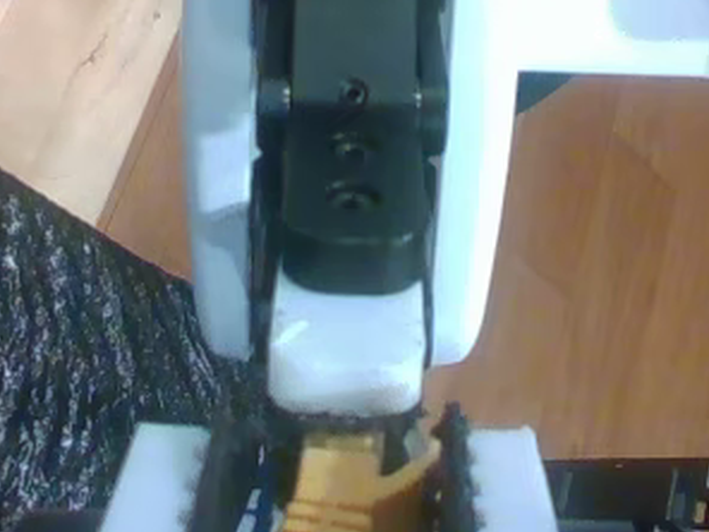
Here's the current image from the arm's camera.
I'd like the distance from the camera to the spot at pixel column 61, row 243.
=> 23.4 inches
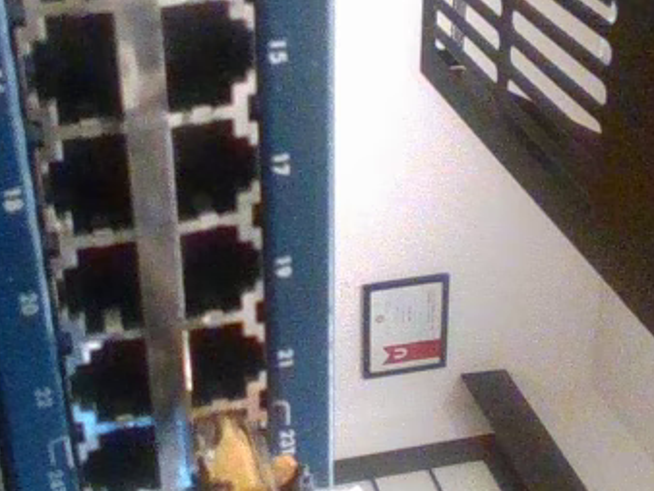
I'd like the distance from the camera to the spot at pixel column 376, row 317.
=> 122.4 inches
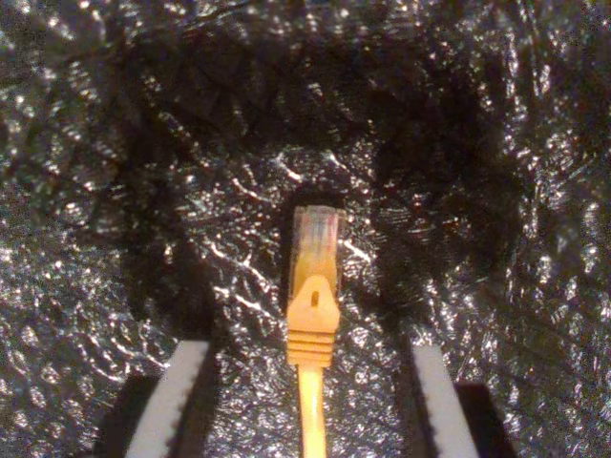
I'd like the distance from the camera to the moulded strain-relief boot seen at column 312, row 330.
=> 5.2 inches
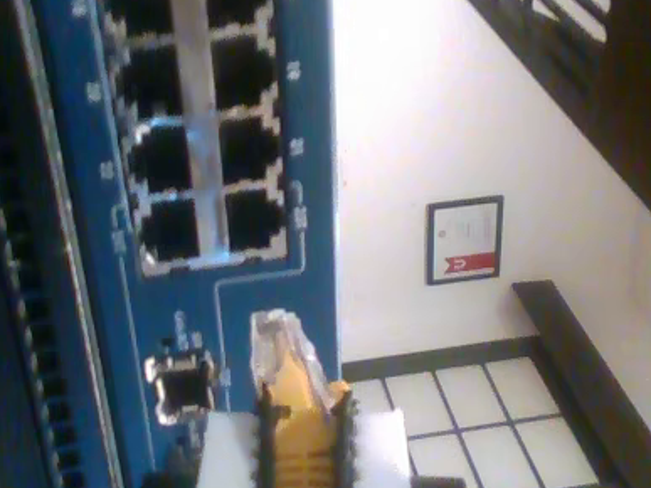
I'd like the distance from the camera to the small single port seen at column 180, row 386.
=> 7.7 inches
